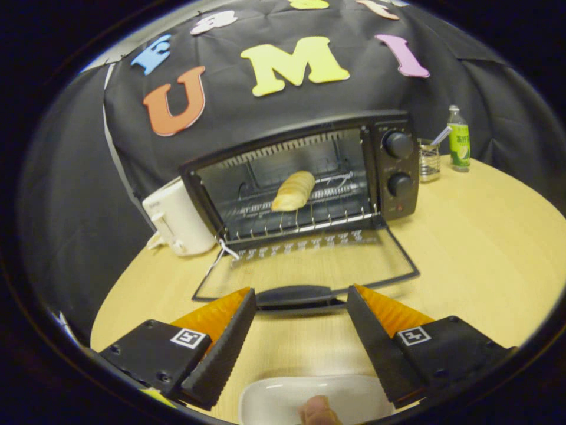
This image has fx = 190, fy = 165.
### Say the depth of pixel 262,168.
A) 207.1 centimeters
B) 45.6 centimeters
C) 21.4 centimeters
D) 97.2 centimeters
B

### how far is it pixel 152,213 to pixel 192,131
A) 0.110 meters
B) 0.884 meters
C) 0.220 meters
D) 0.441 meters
D

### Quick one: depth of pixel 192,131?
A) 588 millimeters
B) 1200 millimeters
A

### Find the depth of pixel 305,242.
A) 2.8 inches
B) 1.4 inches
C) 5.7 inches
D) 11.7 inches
D

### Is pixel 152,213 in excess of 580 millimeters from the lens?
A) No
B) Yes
A

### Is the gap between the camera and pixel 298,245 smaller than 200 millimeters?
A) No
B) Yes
A

